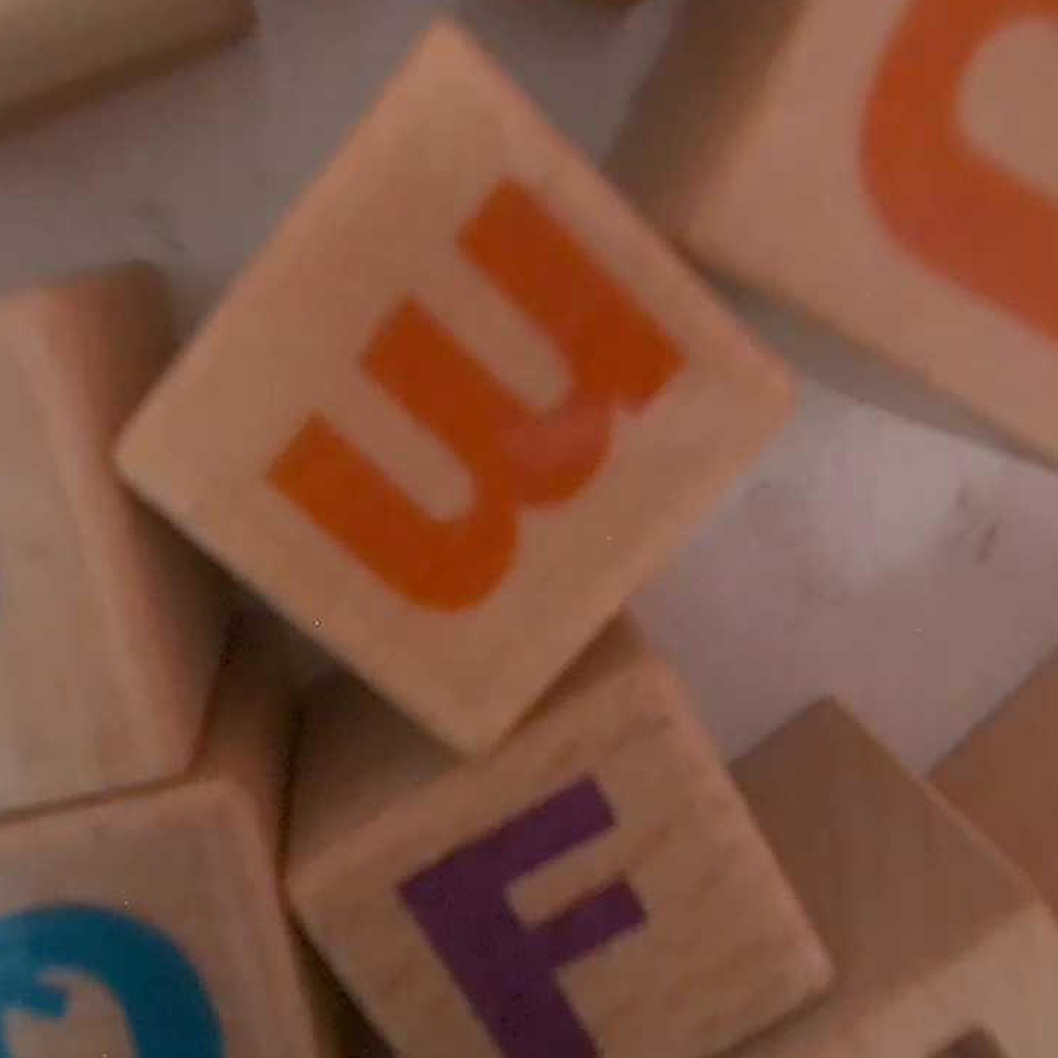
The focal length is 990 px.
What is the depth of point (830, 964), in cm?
7.3
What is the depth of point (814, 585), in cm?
9.3
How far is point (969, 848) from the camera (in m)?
0.073
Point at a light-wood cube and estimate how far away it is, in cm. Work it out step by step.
Position in the image: (448, 428)
Edges: (287, 615), (625, 204)
Span in pixels = √((625 - 287)² + (615 - 204)²) = 532 px
Physical span ≈ 2.9 cm
Depth = focal length × physical span / span in pixels = 990 × 2.9 / 532 = 5.4 cm
